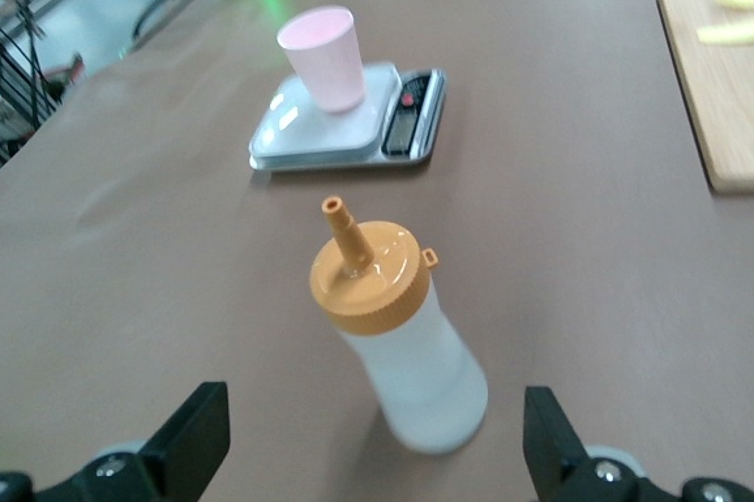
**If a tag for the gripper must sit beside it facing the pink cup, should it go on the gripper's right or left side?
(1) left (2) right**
1

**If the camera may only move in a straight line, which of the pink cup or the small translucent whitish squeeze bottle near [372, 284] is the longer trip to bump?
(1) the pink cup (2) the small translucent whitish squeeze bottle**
1

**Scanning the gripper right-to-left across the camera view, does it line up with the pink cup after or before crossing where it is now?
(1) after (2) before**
1

